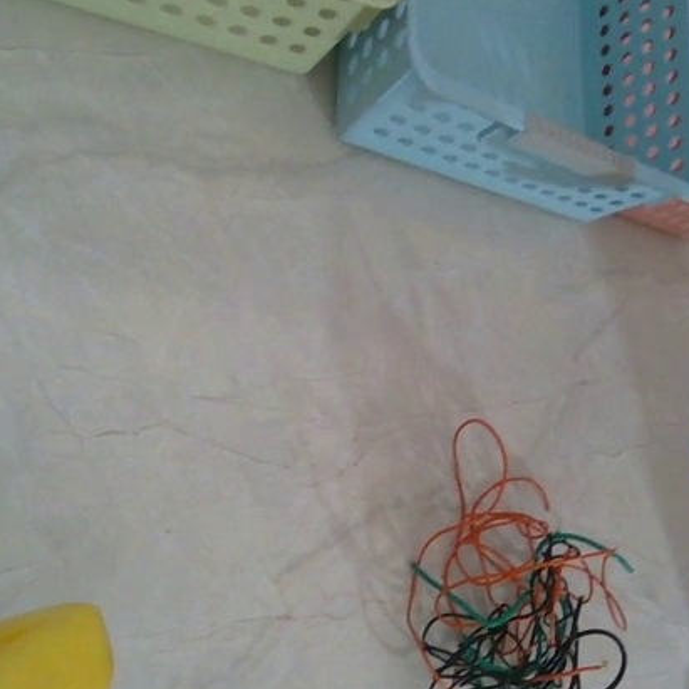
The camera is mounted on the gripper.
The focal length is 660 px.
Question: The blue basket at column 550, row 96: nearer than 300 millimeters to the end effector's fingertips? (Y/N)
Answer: N

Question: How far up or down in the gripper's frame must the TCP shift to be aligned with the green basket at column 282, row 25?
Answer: You'd move 89 millimeters up.

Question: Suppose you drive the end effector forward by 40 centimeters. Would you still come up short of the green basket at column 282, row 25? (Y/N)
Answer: N

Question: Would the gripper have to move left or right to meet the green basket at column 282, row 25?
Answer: Easy: left.

